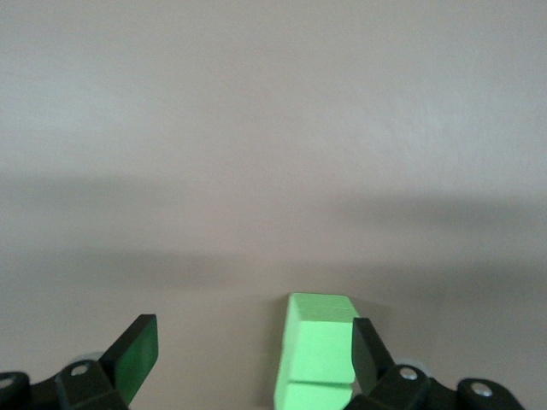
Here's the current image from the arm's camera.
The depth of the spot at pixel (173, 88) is 30 cm.
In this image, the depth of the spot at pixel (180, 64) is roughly 30 cm.
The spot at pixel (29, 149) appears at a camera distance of 31 cm.
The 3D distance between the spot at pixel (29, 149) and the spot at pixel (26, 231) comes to 8 cm.
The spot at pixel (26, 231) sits 32 cm from the camera.
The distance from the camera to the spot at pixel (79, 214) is 32 cm.
